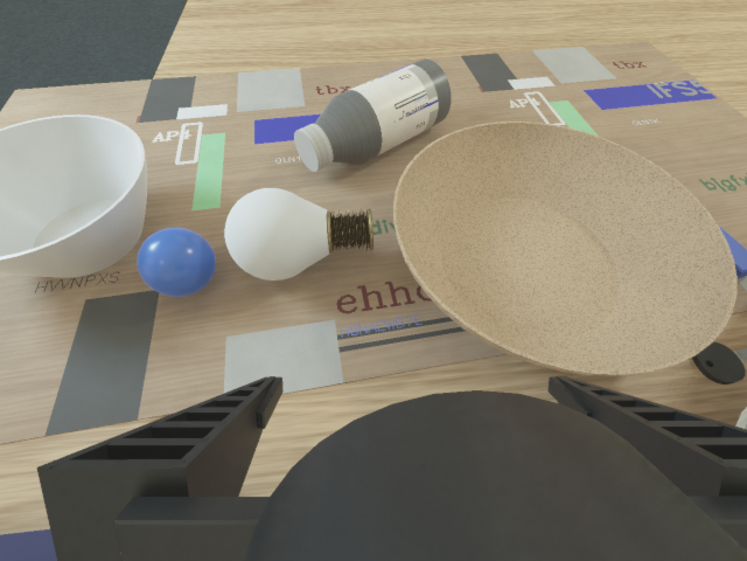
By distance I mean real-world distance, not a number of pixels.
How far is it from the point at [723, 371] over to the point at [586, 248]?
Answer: Approximately 9.6 centimetres.
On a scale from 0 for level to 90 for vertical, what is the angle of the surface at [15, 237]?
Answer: Approximately 59°.
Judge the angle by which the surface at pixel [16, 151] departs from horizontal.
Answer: Approximately 66°.
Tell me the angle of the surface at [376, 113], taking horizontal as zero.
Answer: Approximately 45°.
